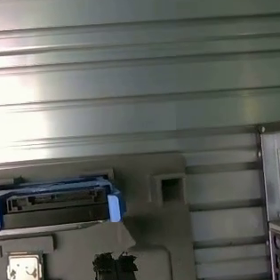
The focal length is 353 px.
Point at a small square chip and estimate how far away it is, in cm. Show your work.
Pixel: (25, 269)
Edges: (6, 271), (43, 270)
Span in the image = √((43 − 6)² + (271 − 270)²) = 37 px
Real span ≈ 3.6 cm
Distance from the camera = focal length × real span ÷ span in the image = 353 × 3.6 ÷ 37 = 34.3 cm
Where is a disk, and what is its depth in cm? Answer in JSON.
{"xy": [46, 208], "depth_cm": 21.6}
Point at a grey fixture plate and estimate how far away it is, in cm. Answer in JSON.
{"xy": [162, 225], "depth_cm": 36.5}
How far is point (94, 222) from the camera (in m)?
0.220
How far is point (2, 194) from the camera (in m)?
0.217
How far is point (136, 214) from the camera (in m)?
0.365
